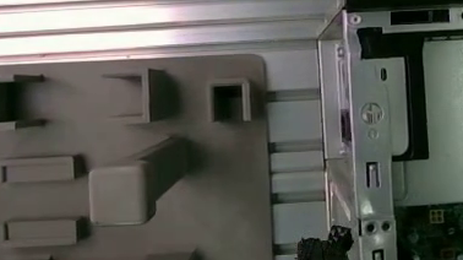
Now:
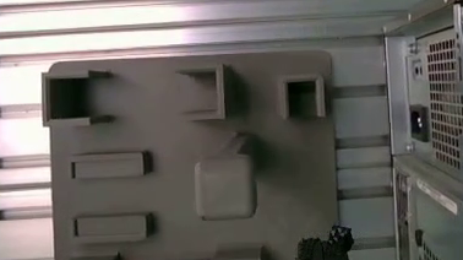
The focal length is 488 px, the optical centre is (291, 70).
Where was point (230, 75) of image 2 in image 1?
[162, 79]
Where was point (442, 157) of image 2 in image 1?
hidden
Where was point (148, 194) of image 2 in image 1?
[79, 198]
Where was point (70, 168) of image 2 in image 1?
[1, 172]
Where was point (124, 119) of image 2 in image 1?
[58, 123]
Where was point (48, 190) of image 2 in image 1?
out of view
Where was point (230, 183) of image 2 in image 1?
[124, 189]
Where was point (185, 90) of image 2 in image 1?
[118, 93]
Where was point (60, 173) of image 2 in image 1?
out of view
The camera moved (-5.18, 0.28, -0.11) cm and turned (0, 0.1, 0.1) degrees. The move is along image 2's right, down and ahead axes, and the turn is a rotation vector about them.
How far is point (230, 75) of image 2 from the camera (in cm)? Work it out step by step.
Same point in image 1: (162, 79)
Lens distortion: small
Corrected for the turn = (162, 79) rotated by (0, -0.1, -0.1) degrees = (161, 79)
Disparity in x = 161 - 230 = -69 px
Pixels from centre = 161 - 291 = -130 px
Depth = (focal length · move right - pixels from centre · move ahead) / disparity = (488 · (-5.18) - (-130) · (-0.11)) / (-69) = (-2527.84 - 14.3) / (-69) = -2542.14 / (-69) = 36.8 cm
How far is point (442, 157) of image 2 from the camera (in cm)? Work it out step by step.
Same point in image 1: hidden, so can't triangulate
Estimated depth ≈ 29.9 cm
